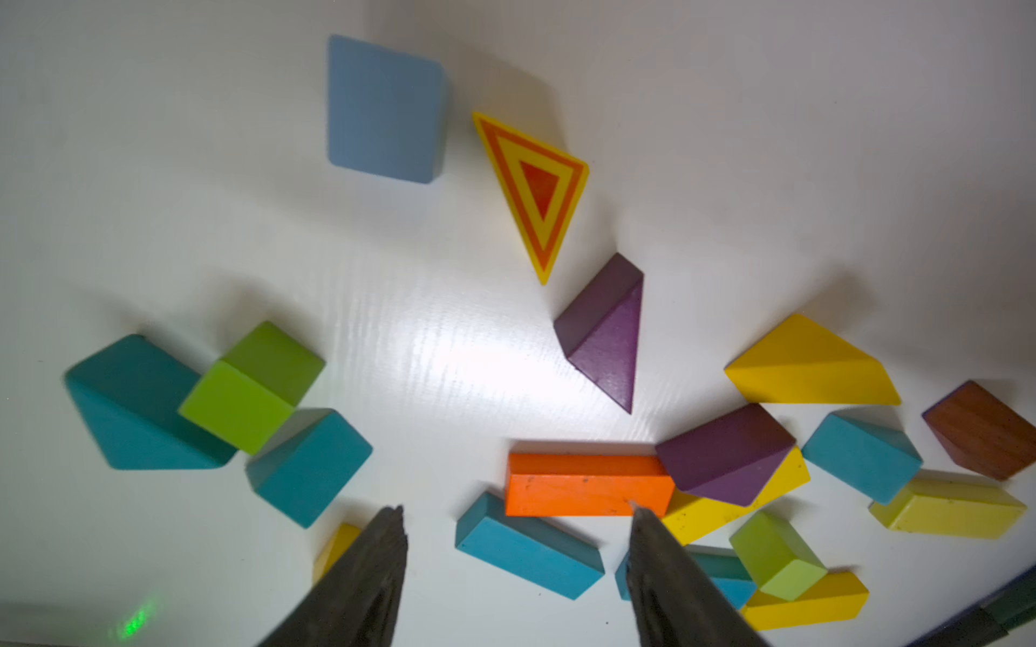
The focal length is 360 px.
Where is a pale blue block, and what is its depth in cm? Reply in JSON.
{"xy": [388, 109], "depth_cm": 9.9}
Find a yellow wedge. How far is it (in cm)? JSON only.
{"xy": [533, 190], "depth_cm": 11.3}
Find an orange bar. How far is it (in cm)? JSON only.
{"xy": [590, 485], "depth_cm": 18.6}
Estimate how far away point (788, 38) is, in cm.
12.7
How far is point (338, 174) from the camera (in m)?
0.131
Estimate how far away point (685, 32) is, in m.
0.124
